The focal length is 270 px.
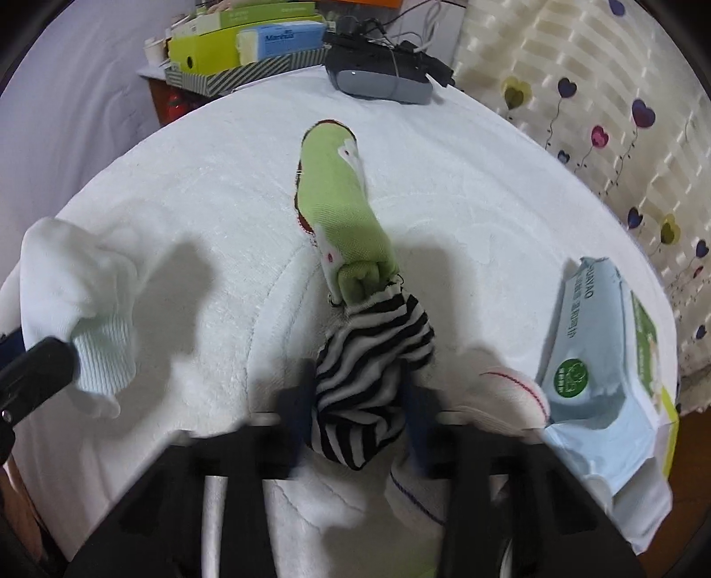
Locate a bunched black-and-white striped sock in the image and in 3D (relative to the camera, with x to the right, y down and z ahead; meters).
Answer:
(373,356), at (0.008, 0.023, 0.104)

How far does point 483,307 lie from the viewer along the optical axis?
161 mm

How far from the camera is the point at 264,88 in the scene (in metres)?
0.27

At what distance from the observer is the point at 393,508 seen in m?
0.09

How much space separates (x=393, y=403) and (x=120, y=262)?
197 millimetres

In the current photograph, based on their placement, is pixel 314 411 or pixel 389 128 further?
pixel 389 128

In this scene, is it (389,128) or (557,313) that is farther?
(389,128)

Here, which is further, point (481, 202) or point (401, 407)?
point (481, 202)

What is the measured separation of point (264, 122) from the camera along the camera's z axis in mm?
224

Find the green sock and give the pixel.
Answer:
[339,209]

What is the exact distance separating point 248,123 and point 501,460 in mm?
314

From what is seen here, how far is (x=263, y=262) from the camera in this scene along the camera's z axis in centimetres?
15.5

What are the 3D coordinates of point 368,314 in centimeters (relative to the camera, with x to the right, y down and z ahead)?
(0.6, 0.6, 10.6)

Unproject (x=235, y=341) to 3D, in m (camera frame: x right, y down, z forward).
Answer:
(-0.062, 0.023, 0.133)

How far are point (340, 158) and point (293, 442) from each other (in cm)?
13.0

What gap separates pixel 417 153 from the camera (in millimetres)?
225

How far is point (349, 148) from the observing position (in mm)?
139

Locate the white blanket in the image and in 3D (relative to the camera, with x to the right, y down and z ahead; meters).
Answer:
(199, 186), at (-0.121, -0.087, 0.177)

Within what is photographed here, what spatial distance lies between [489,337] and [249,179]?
20.2cm

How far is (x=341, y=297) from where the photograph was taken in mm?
114
